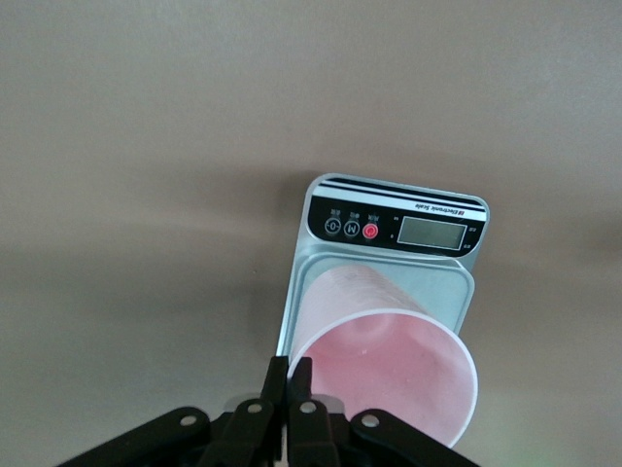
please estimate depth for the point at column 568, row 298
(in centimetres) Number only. 35.9
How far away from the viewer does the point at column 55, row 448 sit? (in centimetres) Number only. 33.6
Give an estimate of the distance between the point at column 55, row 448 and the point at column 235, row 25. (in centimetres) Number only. 38.3
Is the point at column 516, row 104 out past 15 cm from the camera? yes
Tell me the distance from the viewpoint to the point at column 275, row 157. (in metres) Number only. 0.269
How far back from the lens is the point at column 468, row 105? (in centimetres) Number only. 27.6
